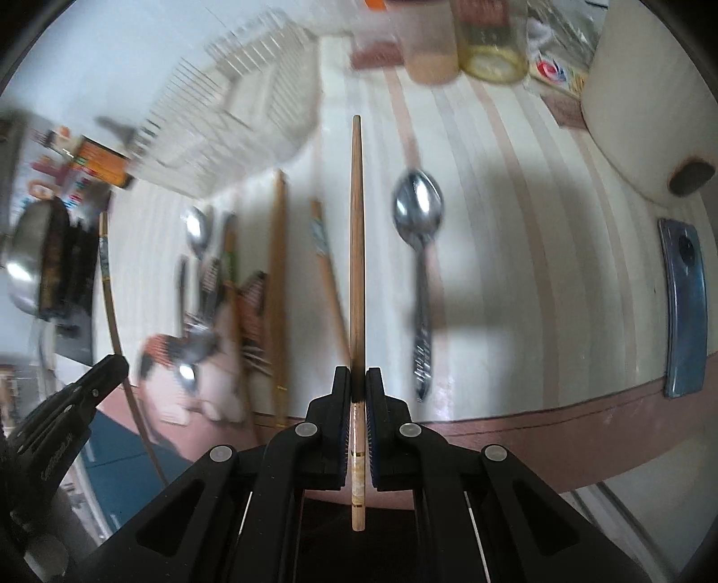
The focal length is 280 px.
* **pixel (552, 190) vs pixel (246, 396) nearer:** Pixel (552, 190)
* **distance pixel (156, 320) to pixel (536, 181):** 46.9 centimetres
* **pixel (156, 320) camera depth:** 31.1 centimetres
* **closest between pixel (536, 181) and pixel (270, 307):** Pixel (536, 181)
* **nearer to lens (pixel (221, 124) / pixel (558, 150)):** Pixel (558, 150)
* **Euclidean pixel (221, 124)–pixel (558, 150):** 36.1 centimetres
* **estimated 3D distance, pixel (552, 190) to pixel (246, 396):** 34.1 centimetres
